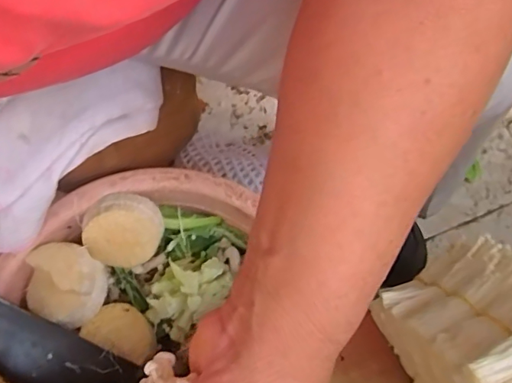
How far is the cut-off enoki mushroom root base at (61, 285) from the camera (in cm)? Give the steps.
Edges: (69, 242), (69, 328)
Physical size ≈ 9.1 cm
Size in pixels = 328 - 242 = 86 px
Focal length ≈ 470 px
Distance = focal length * physical size / size in pixels = 470 * 9.1 / 86 = 49.7 cm
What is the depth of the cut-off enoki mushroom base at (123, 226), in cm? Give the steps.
Edges: (82, 229), (164, 229)
Physical size ≈ 9.1 cm
Size in pixels = 164 - 82 = 82 px
Distance = focal length * physical size / size in pixels = 470 * 9.1 / 82 = 52.2 cm
